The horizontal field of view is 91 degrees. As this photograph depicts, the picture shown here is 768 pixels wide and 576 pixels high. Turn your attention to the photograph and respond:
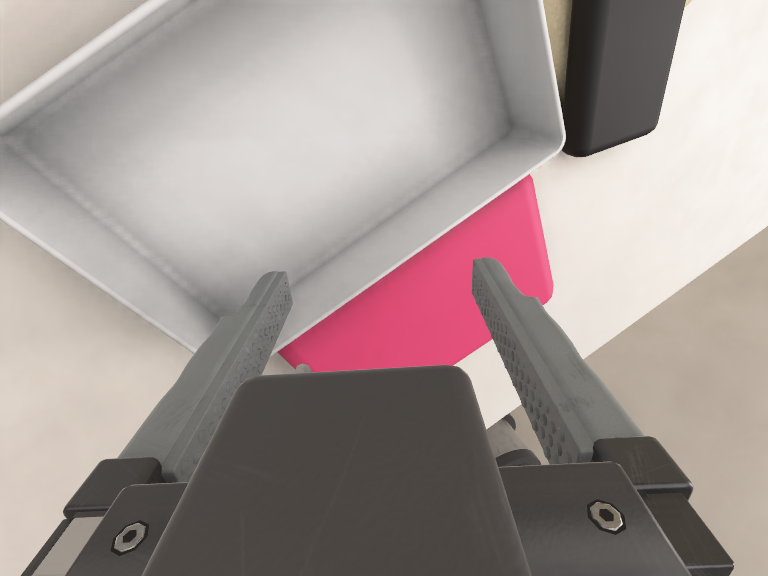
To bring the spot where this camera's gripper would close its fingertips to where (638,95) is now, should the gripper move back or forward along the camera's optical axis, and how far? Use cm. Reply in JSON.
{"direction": "forward", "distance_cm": 6.6}

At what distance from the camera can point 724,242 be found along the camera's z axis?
1.349 feet

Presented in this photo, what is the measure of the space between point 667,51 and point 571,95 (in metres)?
0.059

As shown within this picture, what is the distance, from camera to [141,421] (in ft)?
0.833

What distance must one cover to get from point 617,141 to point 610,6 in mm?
80

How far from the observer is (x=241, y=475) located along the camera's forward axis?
37 millimetres

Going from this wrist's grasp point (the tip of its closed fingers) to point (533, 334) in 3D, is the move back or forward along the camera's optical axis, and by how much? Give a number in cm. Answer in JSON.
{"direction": "back", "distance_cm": 6.0}

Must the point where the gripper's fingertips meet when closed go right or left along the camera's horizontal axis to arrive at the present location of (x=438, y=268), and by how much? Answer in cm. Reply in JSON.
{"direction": "right", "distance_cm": 3.6}

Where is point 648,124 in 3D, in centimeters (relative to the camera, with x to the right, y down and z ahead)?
(17.5, -10.8, 25.0)

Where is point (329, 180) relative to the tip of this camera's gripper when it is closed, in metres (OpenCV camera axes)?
(-0.029, -0.058, 0.045)

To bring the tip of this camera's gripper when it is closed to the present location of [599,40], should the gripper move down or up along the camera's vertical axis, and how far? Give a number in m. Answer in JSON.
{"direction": "up", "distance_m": 0.133}

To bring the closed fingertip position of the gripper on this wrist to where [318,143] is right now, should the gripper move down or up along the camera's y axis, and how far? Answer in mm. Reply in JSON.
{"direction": "up", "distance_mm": 74}

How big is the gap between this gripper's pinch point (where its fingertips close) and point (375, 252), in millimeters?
52

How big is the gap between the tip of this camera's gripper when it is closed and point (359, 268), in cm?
4.8

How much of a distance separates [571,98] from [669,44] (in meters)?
0.061

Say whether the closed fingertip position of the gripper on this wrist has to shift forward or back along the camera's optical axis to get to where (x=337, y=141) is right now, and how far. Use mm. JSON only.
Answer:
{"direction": "forward", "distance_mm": 35}

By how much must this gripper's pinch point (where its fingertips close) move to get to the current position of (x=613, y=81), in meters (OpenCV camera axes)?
(0.137, -0.119, 0.055)

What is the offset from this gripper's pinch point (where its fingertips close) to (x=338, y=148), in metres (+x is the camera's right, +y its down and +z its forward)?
(-0.023, -0.073, 0.037)

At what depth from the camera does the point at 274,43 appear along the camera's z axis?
6.76 inches

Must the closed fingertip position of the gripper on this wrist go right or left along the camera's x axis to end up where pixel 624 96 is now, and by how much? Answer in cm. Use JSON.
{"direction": "right", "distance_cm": 14.9}
